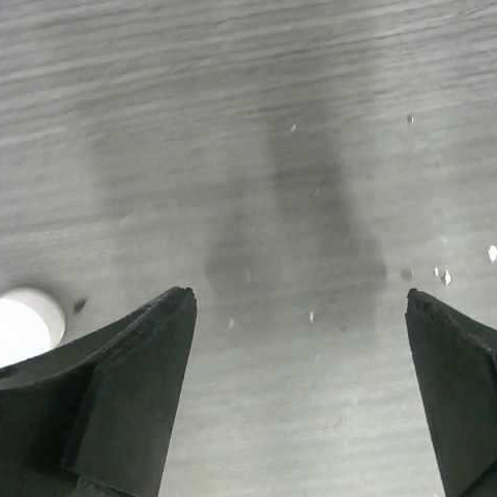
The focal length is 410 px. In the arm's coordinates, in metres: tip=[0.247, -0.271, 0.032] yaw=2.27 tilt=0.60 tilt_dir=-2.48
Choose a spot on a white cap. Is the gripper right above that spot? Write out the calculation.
White cap: pixel (22, 325)
Where the gripper would land: (299, 281)
Gap right in the picture ≈ -0.107 m
Gap up in the picture ≈ -0.013 m
Picture right, in the arm's axes = (cos(yaw), sin(yaw)) = (cos(2.27), sin(2.27)) = (-0.644, 0.765)
Picture up, in the arm's axes = (-sin(yaw), cos(yaw)) = (-0.765, -0.644)
Move = gap right × picture right + gap up × picture up = -0.107 × (-0.644, 0.765) + (-0.013) × (-0.765, -0.644) = (0.079, -0.073) m
New position = tip + move = (0.247, -0.271) + (0.079, -0.073) = (0.326, -0.344) m
Distance to move = √(0.079² + (-0.073)²) = 0.108 m
Lined up (within 0.02 m)? 0.108 ≥ 0.02, so no
